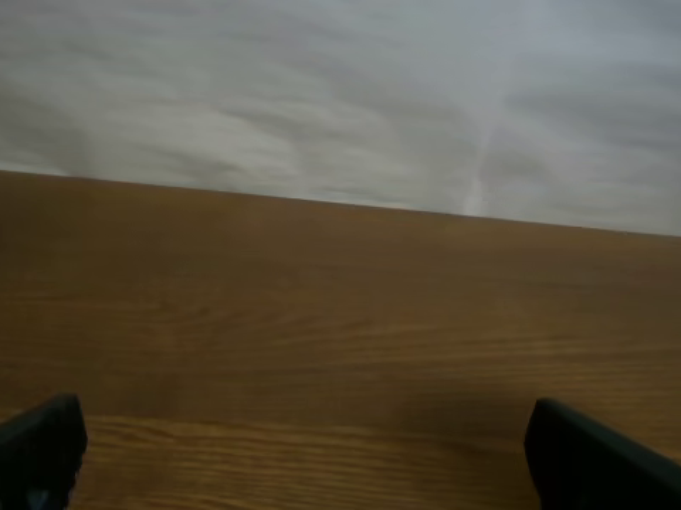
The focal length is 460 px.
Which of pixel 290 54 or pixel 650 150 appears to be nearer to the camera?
pixel 290 54

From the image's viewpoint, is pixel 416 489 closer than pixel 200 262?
Yes

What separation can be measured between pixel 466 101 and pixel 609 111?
18.7 cm

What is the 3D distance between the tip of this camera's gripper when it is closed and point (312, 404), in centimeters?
23.9

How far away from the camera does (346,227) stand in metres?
0.58

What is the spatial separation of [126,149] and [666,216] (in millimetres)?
761

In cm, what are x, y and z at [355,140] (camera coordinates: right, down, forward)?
(1.8, -14.9, 60.4)

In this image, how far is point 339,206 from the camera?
0.64m

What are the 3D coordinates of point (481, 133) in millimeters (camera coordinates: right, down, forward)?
(182, -158, 618)

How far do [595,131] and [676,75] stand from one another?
10.2 cm

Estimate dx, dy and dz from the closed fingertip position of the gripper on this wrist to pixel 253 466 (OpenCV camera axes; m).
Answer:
(-0.045, 0.093, 0.179)

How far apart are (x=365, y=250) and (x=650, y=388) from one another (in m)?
0.29

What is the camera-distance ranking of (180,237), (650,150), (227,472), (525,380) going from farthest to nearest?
(650,150), (180,237), (525,380), (227,472)

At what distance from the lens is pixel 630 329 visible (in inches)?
18.78

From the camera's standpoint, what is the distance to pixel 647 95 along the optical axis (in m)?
0.61

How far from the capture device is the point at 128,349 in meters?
0.34

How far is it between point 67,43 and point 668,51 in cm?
70.9

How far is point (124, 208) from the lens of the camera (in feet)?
1.74

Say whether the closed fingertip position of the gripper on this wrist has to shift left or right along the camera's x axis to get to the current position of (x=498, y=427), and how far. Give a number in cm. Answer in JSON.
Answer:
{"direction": "right", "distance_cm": 12.0}

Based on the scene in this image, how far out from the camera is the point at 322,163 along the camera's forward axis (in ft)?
2.02

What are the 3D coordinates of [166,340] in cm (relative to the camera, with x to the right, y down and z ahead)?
(-13.8, 6.8, 35.3)

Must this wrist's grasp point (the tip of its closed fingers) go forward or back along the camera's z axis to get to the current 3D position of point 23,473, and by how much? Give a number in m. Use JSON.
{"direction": "back", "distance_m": 0.018}

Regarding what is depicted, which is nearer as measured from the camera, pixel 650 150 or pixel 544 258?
pixel 544 258

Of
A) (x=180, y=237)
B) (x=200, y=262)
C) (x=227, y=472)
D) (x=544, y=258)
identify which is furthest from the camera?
(x=544, y=258)

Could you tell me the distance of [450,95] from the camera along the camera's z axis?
58.8cm

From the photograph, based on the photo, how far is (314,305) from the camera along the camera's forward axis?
427mm

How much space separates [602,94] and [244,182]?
468mm
